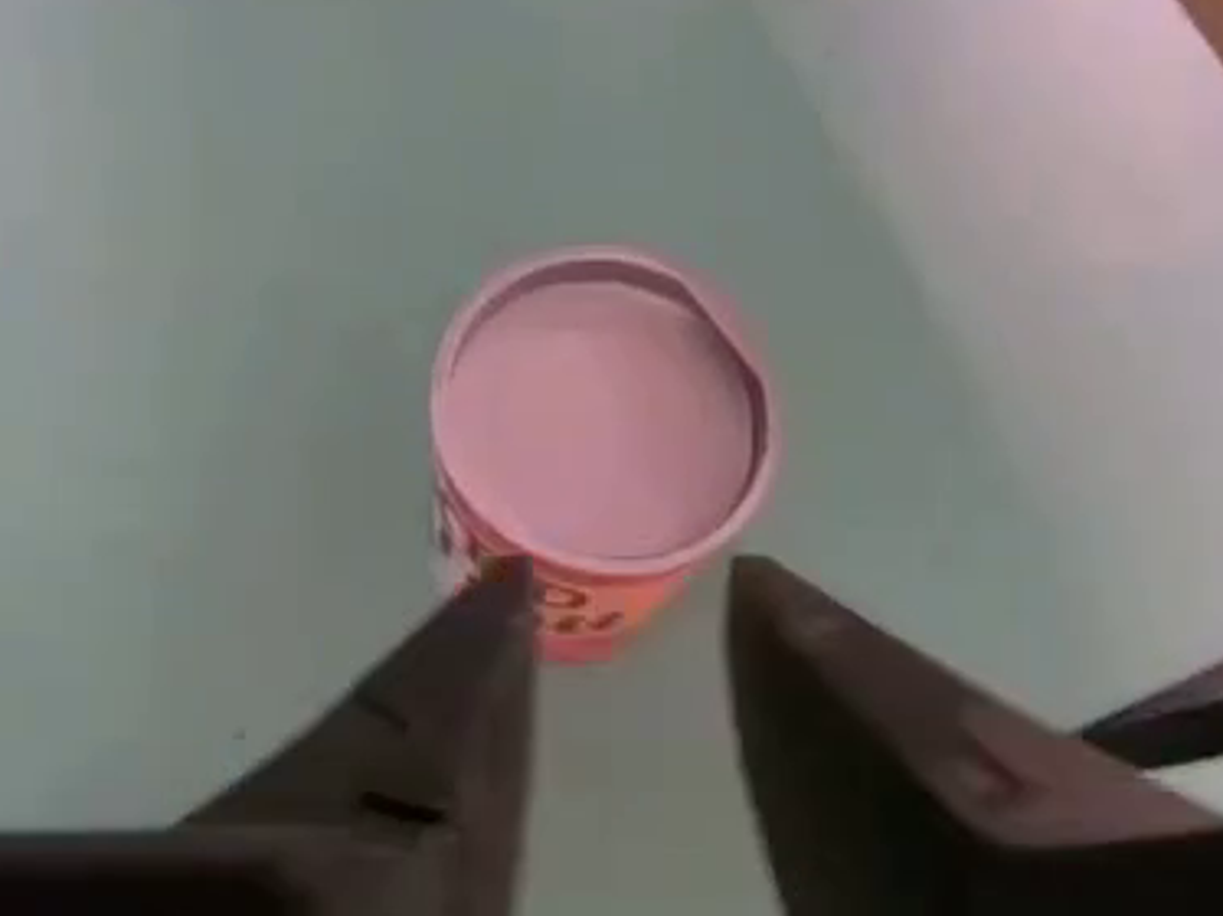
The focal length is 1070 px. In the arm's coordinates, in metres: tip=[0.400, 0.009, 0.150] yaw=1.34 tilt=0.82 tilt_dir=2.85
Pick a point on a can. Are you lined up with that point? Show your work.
Can: at (600, 387)
Going straight down, the gripper lands at: (558, 796)
Gap right in the picture ~ 0.002 m
Gap up in the picture ~ 0.063 m
Picture right, in the arm's axes = (cos(yaw), sin(yaw)) = (cos(1.34), sin(1.34)) = (0.229, 0.973)
Picture up, in the arm's axes = (-sin(yaw), cos(yaw)) = (-0.973, 0.229)
Move = gap right * picture right + gap up * picture up = 0.002 * (0.229, 0.973) + 0.063 * (-0.973, 0.229) = (-0.061, 0.016) m
Goal = tip + move = (0.400, 0.009) + (-0.061, 0.016) = (0.339, 0.025) m
Distance to move = sqrt((-0.061)**2 + 0.016**2) = 0.063 m
Lined up (within 0.02 m)? 0.063 >= 0.02, so no
